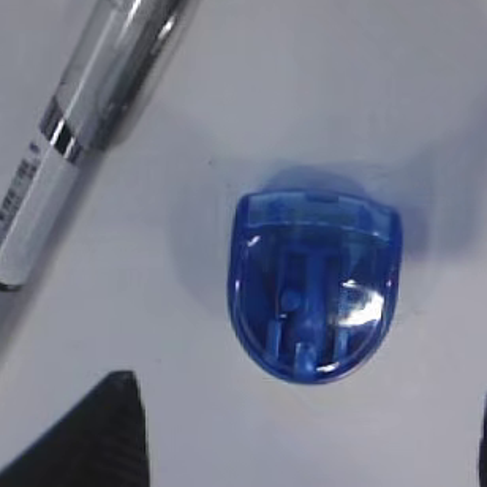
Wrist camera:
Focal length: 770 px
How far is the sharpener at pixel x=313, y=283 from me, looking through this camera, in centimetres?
16.4 centimetres

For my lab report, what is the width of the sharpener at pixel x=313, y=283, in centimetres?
3.6 centimetres

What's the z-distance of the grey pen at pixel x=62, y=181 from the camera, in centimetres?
16.7 centimetres

